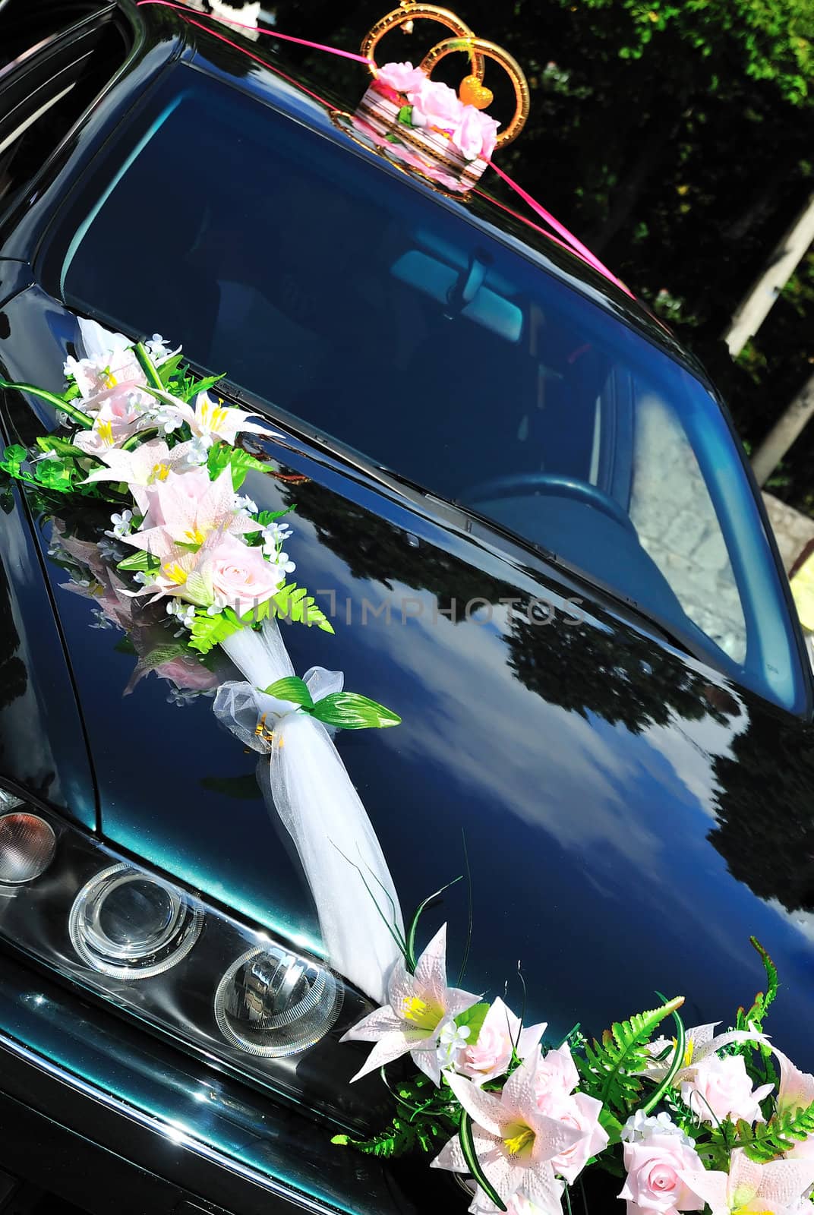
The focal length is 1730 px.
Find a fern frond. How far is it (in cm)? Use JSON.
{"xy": [621, 1057], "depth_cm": 172.3}
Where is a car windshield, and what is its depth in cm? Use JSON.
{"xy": [429, 358], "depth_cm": 277.7}
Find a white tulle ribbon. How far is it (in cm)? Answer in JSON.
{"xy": [316, 807], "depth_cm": 185.9}
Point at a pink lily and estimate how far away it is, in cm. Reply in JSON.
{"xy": [413, 1014], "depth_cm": 173.0}
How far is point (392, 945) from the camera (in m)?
1.783
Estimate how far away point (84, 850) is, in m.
1.768
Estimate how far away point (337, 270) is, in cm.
277.9
